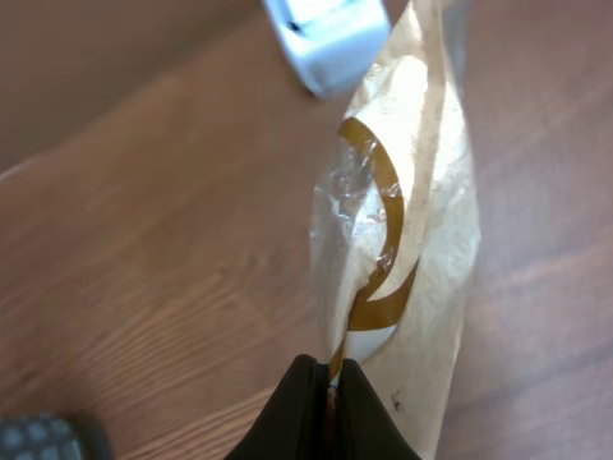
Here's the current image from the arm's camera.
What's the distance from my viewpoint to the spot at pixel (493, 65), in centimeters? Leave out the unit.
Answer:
36.0
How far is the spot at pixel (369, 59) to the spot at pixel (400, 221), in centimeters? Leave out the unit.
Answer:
32.9
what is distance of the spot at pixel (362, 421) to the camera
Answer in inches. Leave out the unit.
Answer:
2.5
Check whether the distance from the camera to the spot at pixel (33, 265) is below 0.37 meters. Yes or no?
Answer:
No.
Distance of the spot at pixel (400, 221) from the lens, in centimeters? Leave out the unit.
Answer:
9.0
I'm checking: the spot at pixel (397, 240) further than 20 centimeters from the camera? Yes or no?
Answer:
No.
